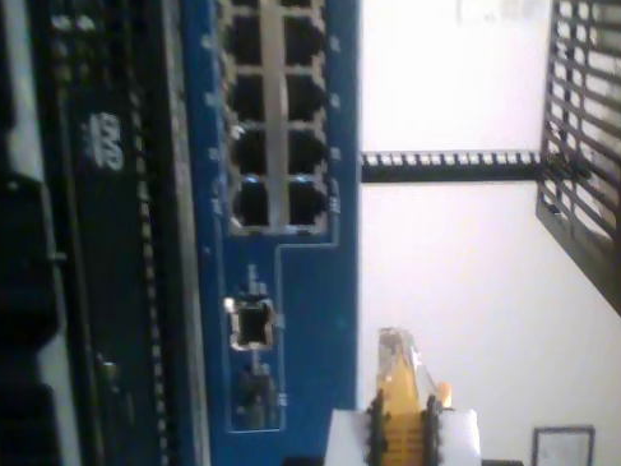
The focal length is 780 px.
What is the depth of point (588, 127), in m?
0.496
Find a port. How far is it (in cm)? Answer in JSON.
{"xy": [250, 313], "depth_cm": 21.1}
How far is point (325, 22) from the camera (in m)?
0.188
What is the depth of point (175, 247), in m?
0.193
